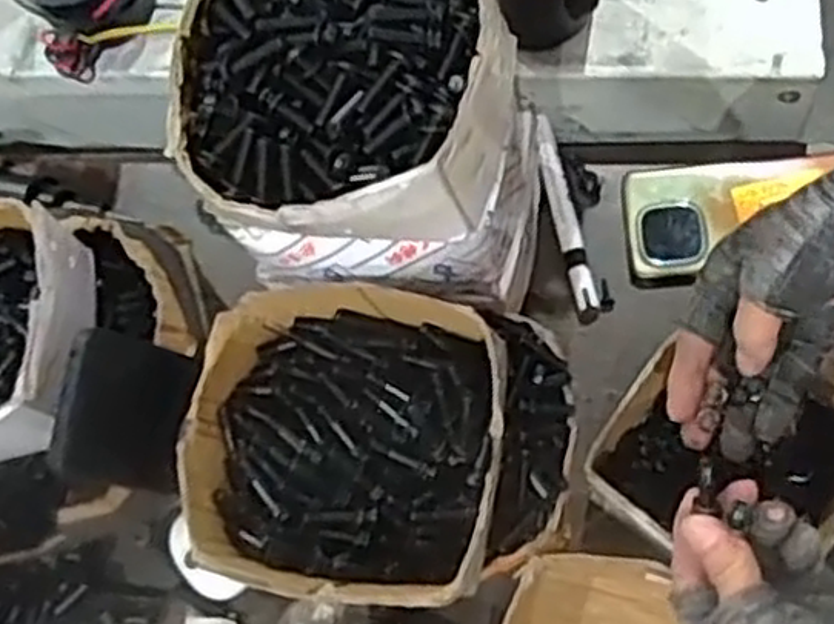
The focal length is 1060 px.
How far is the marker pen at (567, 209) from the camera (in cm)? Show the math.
Edges: (540, 114), (595, 320)
True span across the line of sight ~ 14.4 cm
Apparent span = sqrt((595 - 540)**2 + (320 - 114)**2) = 213 px
Depth = focal length * true span / apparent span = 1060 * 14.4 / 213 = 71.7 cm
